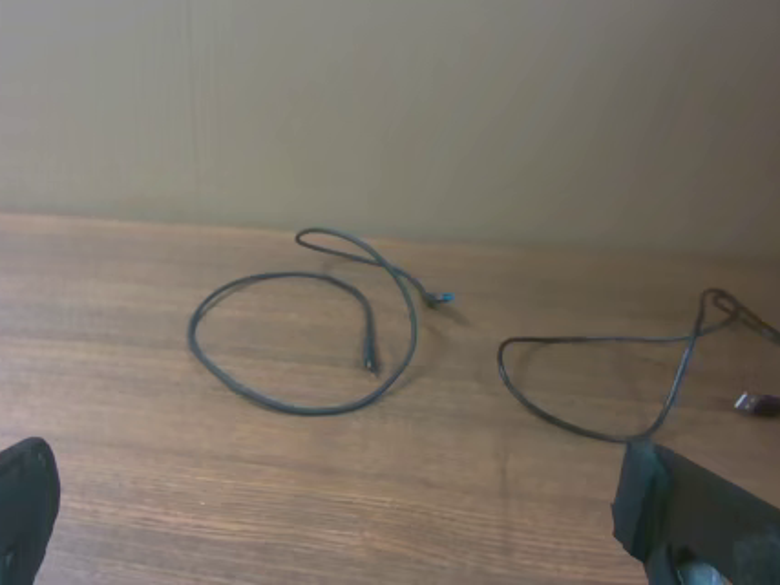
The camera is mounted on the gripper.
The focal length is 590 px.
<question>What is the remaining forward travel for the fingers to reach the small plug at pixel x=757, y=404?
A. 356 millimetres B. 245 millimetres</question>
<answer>B</answer>
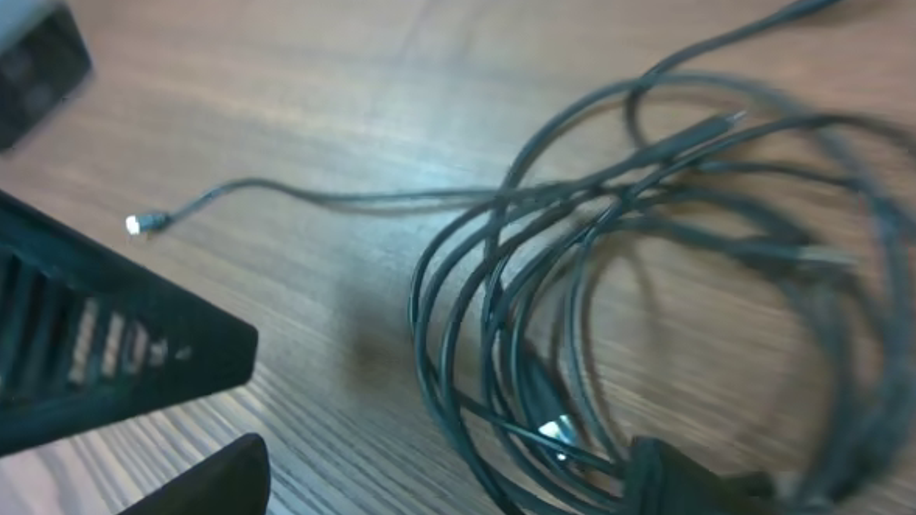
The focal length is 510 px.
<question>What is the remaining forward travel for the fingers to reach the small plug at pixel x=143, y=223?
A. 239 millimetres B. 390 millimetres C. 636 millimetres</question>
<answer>A</answer>
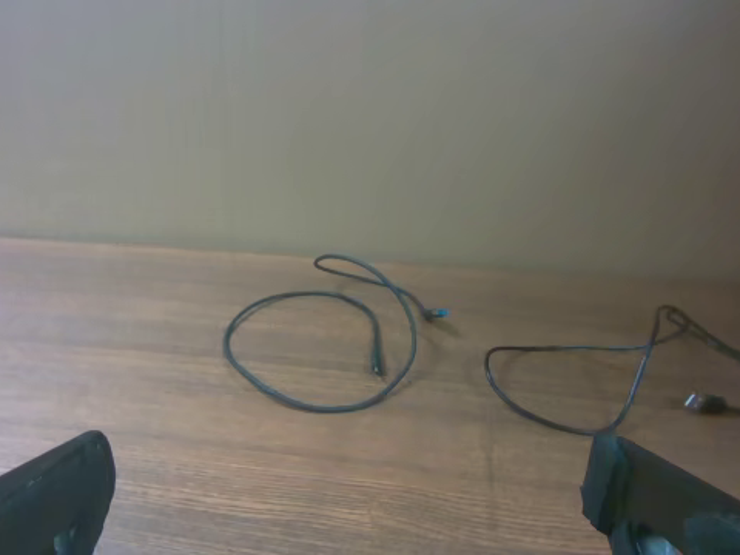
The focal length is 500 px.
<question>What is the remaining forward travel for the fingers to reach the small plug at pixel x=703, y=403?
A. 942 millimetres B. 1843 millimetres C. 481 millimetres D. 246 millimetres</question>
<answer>D</answer>
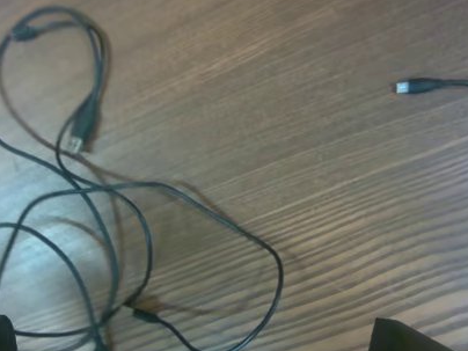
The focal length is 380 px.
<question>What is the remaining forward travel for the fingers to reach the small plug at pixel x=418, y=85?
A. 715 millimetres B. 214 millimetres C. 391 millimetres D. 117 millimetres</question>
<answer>B</answer>
